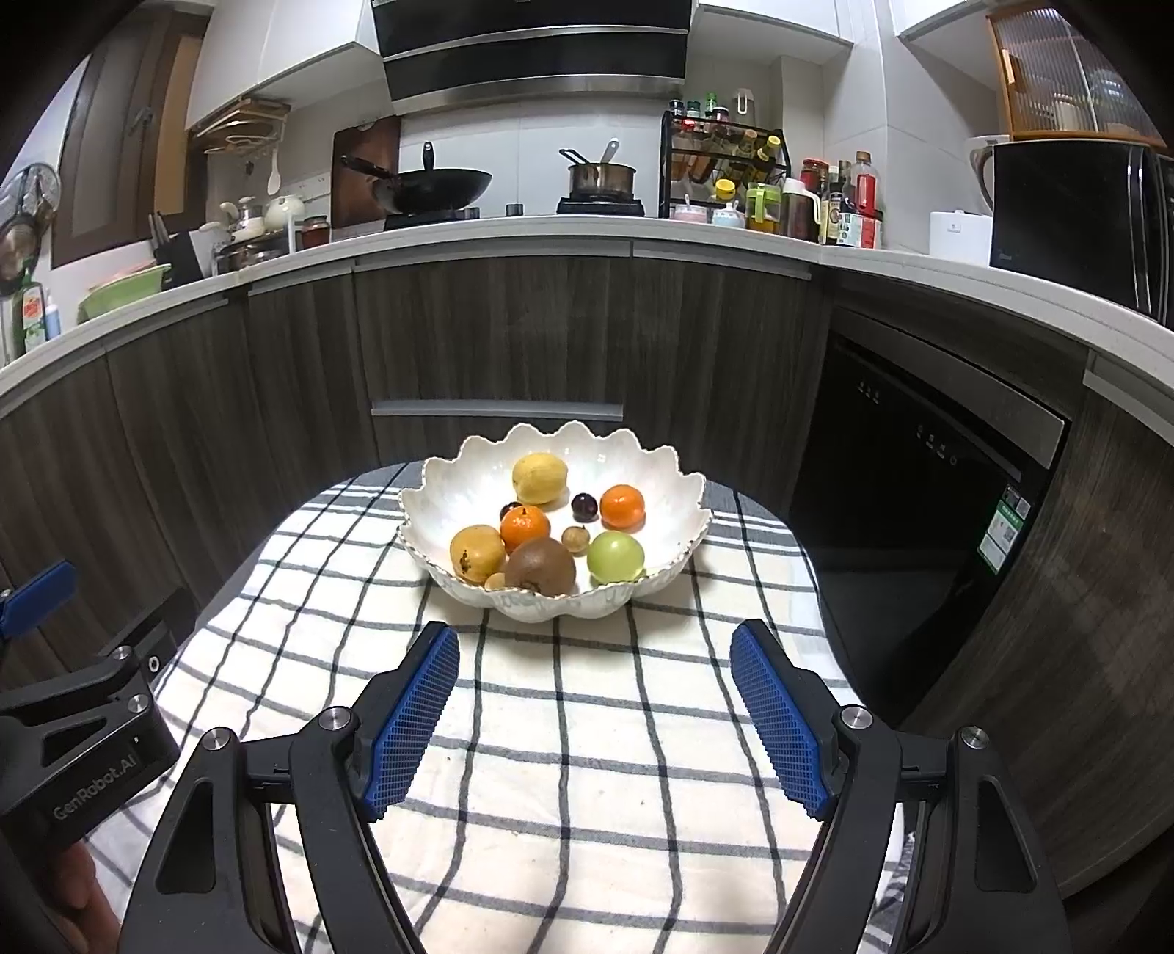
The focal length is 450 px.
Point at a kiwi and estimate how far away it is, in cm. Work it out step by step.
Pixel: (540, 564)
Edges: (509, 557), (575, 573)
Apparent span = sqrt((575 - 509)^2 + (573 - 557)^2) = 68 px
True span ≈ 5.2 cm
Distance from the camera = focal length * true span / apparent span = 450 * 5.2 / 68 = 34.4 cm
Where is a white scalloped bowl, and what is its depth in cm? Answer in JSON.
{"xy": [462, 492], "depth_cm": 47.0}
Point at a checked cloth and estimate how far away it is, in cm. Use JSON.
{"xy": [596, 796], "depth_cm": 23.5}
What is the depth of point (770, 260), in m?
0.73
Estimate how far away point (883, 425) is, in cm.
58.1
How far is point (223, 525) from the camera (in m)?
0.87
